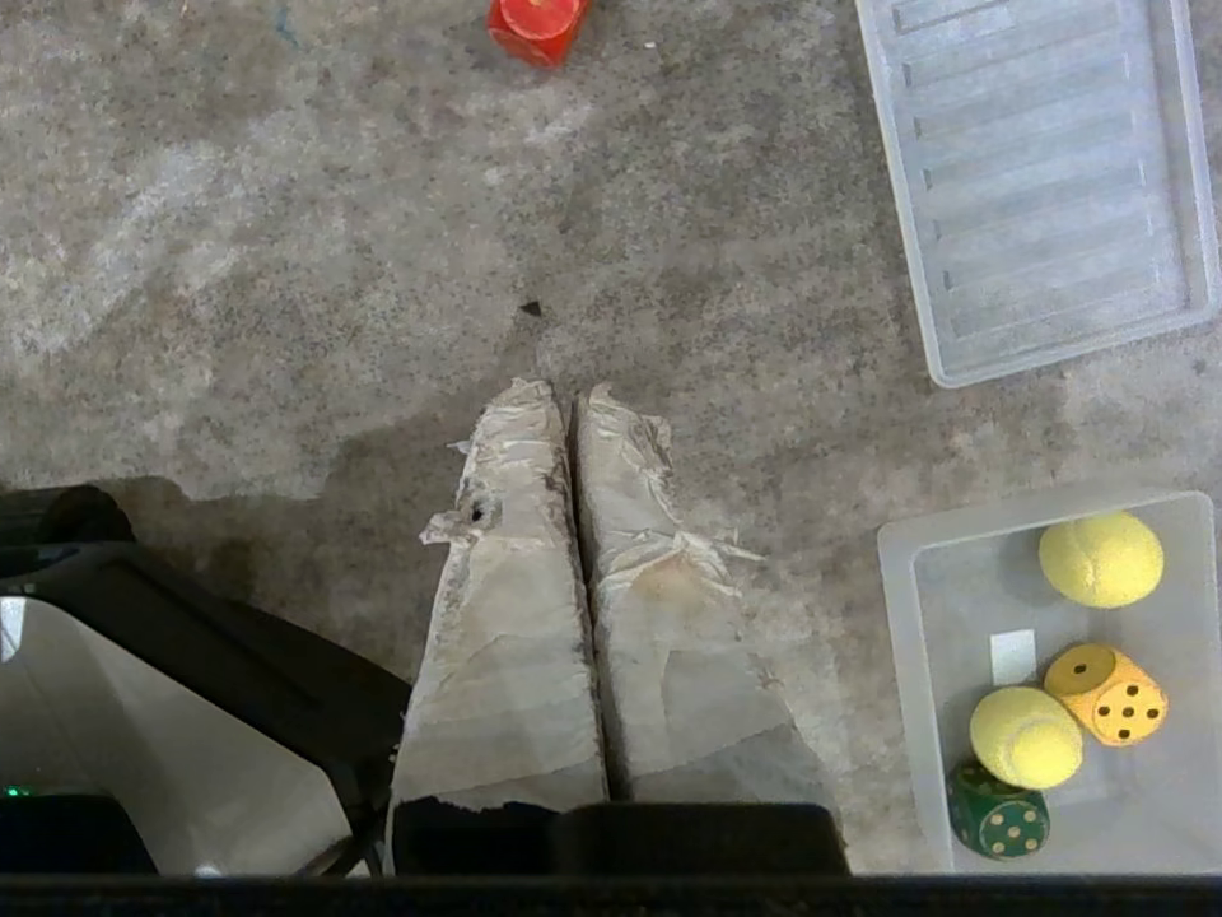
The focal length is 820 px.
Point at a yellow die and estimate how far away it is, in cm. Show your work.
Position in the image: (1097, 683)
Endpoints: (1079, 722), (1136, 663)
Size in pixels = √((1136 - 1079)² + (722 - 663)²) = 82 px
True size ≈ 5.2 cm
Distance = focal length × true size / size in pixels = 820 × 5.2 / 82 = 52.0 cm
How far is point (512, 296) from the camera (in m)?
0.550
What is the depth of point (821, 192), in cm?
52.4
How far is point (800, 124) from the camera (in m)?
0.516
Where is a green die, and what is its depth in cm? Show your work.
Position in the image: (996, 810)
Endpoints: (976, 852), (1009, 784)
Size in pixels = √((1009 - 976)² + (852 - 784)²) = 76 px
True size ≈ 5.2 cm
Distance = focal length × true size / size in pixels = 820 × 5.2 / 76 = 56.1 cm
